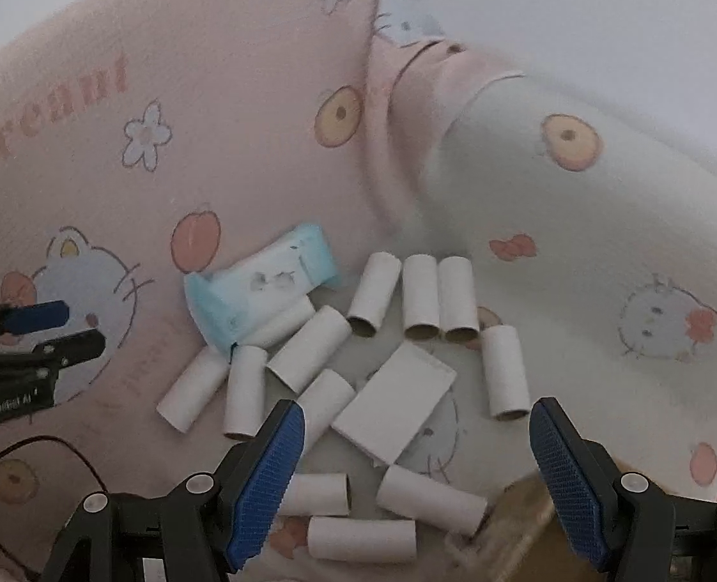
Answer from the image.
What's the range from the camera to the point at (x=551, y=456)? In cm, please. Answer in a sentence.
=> The distance between the lens and the point at (x=551, y=456) is 8.6 centimetres.
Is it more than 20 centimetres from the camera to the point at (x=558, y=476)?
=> no
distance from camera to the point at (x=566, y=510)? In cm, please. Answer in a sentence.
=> The distance from the camera to the point at (x=566, y=510) is 7.2 centimetres.
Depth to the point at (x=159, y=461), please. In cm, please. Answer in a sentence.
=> As far as I can tell, the point at (x=159, y=461) is 34.7 centimetres from the camera.
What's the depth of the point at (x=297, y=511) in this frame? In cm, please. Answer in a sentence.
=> The scene depth at the point at (x=297, y=511) is 32.3 centimetres.
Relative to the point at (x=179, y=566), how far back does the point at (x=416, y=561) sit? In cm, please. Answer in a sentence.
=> The difference in camera distance, the point at (x=416, y=561) minus the point at (x=179, y=566), is 23.2 centimetres.
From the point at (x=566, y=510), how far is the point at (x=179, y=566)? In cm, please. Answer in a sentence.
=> The actual distance between the point at (x=566, y=510) and the point at (x=179, y=566) is close to 8.4 centimetres.
